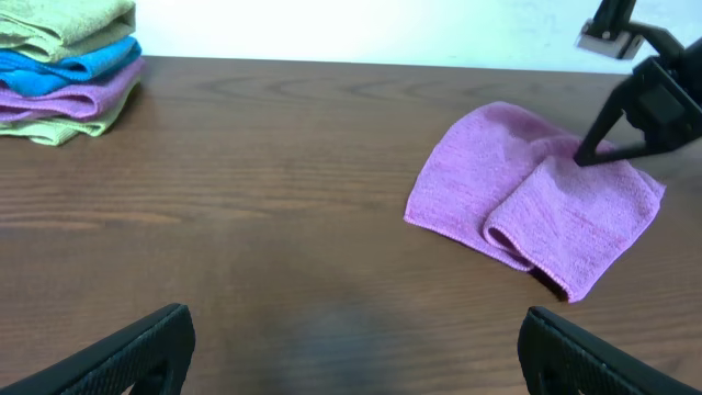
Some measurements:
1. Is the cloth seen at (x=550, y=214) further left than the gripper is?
No
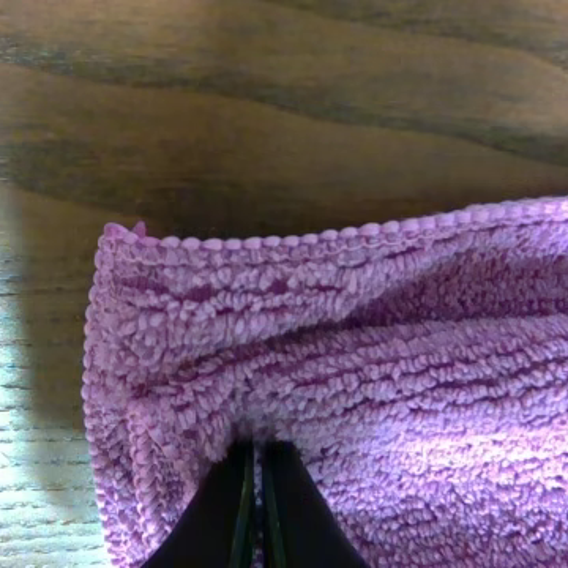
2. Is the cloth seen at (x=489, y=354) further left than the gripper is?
No
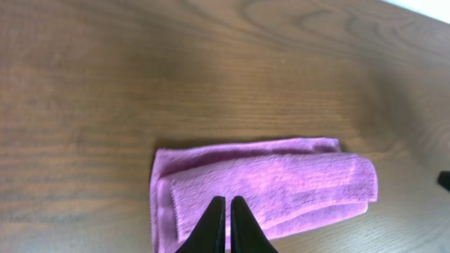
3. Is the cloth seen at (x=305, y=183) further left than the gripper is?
No
